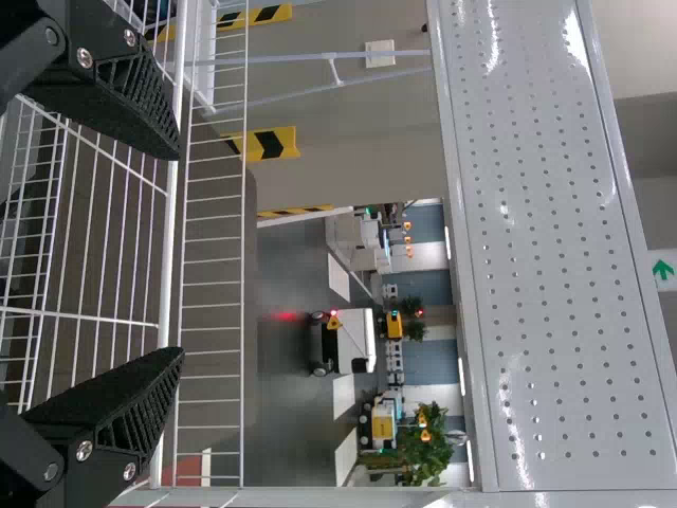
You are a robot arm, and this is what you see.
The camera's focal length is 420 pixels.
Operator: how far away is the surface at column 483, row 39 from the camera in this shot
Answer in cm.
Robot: 50.9
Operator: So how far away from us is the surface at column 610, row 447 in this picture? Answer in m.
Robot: 0.389
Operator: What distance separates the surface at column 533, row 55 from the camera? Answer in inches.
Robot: 19.5
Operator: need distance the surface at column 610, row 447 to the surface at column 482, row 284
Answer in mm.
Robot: 190
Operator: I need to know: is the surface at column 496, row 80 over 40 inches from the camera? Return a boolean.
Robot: False
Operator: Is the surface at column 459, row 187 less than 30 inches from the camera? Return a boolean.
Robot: True
